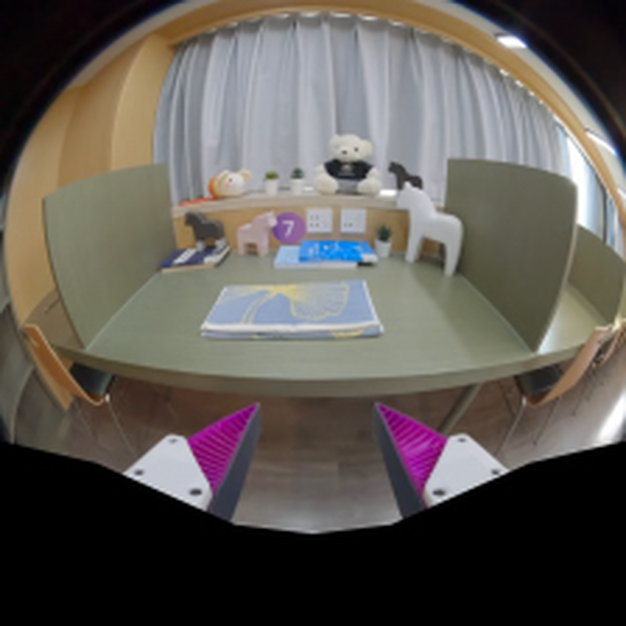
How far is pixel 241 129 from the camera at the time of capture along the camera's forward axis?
908 millimetres

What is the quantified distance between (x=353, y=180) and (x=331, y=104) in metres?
0.559

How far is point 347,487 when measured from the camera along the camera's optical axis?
0.803 metres

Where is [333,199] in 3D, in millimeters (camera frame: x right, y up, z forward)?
(70, 385, 775)

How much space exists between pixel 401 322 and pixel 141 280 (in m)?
0.758

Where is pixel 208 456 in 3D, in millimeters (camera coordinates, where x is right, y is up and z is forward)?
(-47, -65, 88)

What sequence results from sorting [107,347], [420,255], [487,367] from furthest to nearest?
[420,255]
[107,347]
[487,367]

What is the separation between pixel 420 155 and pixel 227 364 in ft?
4.315

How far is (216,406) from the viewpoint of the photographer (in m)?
1.154

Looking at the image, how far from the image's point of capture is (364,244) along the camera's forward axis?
0.822 metres

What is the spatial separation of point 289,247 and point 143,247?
511 mm

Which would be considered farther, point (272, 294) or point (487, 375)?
point (272, 294)

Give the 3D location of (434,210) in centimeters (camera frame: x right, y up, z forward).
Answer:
(38.6, 32.3, 66.4)

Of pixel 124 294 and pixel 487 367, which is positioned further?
pixel 124 294

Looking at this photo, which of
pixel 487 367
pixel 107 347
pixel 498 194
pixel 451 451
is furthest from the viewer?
pixel 498 194

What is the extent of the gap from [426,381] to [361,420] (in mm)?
834

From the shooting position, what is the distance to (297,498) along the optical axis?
2.504ft

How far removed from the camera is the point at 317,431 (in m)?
1.047

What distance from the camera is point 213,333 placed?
1.448 feet

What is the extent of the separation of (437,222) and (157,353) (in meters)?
0.808

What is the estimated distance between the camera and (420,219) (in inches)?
26.99

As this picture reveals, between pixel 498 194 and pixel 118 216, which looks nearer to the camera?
pixel 498 194

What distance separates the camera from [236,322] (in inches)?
18.06
